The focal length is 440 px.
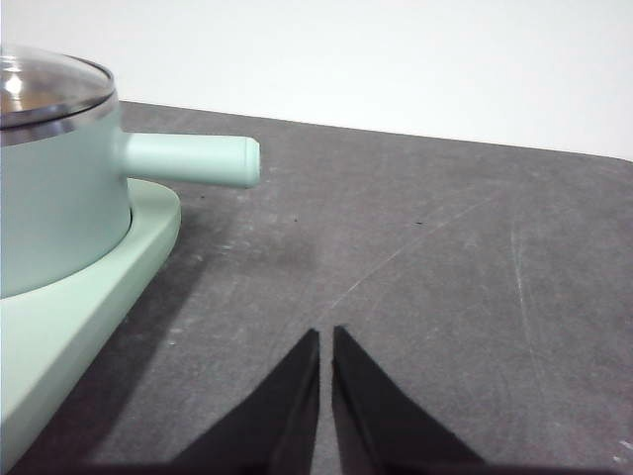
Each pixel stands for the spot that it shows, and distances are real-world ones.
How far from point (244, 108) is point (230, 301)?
0.459 meters

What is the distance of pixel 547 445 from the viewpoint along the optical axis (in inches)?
9.74

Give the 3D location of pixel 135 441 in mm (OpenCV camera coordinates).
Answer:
(-97, 106, 230)

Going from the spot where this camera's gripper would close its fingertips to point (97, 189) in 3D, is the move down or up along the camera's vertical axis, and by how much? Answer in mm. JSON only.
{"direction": "up", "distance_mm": 56}

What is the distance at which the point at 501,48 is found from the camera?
2.057ft

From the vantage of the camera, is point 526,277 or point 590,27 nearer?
point 526,277

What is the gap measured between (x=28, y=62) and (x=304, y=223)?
0.817ft

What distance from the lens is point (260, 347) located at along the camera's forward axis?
29.3 centimetres

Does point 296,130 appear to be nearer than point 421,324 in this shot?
No

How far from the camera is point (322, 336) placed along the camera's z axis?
0.306 metres

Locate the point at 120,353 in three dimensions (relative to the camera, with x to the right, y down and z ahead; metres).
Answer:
(-0.127, 0.073, 0.278)

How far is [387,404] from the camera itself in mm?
82

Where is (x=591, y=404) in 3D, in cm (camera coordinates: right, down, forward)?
(16.4, 10.3, 27.5)

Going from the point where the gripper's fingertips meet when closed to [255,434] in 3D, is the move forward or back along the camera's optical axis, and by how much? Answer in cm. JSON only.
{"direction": "back", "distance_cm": 5.0}

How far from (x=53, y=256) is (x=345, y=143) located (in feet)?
1.516

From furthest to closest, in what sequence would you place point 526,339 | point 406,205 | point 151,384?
point 406,205 → point 526,339 → point 151,384

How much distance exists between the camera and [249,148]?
268 mm

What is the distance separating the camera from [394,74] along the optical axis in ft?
2.166

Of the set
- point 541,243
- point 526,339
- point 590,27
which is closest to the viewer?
point 526,339

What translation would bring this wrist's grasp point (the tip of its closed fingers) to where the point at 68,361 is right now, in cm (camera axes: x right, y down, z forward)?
(-12.1, 3.0, 8.8)

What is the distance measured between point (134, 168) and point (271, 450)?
23.3cm

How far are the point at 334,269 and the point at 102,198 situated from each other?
0.187m

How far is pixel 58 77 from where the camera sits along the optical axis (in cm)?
28.4

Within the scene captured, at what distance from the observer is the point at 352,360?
0.100m

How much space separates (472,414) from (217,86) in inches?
23.88

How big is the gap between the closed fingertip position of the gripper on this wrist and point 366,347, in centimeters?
18.6

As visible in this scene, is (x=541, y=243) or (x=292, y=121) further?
(x=292, y=121)
